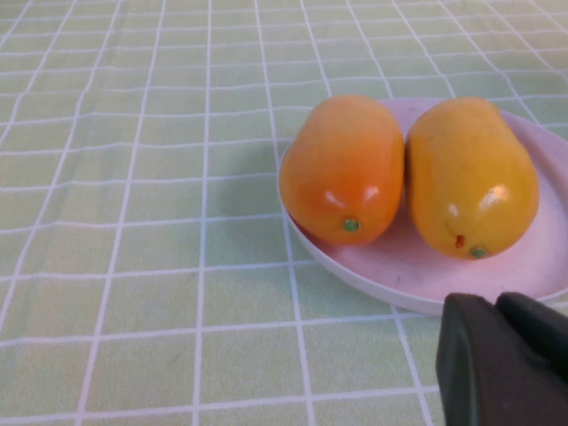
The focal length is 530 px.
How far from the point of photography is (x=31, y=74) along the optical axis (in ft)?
1.517

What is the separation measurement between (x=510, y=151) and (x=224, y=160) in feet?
0.591

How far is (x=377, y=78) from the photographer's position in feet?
1.448

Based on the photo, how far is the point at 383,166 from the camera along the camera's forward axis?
262mm

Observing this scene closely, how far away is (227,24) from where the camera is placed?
0.530m

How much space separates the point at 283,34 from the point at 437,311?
344 mm

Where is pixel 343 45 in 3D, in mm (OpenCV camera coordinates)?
(56, -158, 487)

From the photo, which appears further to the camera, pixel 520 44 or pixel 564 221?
pixel 520 44

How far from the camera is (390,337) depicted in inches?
10.03

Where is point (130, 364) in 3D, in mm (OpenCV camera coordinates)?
(-69, 66, 248)

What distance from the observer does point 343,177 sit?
0.831ft

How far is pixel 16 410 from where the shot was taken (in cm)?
23.3

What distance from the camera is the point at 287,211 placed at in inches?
11.18

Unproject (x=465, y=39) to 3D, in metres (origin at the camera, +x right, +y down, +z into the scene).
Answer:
(0.167, -0.164, 0.488)

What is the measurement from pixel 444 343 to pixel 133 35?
0.487m

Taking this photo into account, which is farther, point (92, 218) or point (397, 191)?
point (92, 218)

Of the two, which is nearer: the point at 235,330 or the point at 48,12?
the point at 235,330

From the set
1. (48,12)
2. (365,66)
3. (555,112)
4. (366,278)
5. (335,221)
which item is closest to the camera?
(335,221)

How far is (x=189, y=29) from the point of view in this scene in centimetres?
52.3

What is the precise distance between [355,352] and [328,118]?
4.89 inches

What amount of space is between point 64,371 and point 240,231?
117 mm

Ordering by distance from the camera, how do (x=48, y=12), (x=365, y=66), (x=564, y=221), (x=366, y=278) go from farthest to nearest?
(x=48, y=12) > (x=365, y=66) > (x=564, y=221) > (x=366, y=278)

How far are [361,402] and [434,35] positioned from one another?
37.8cm
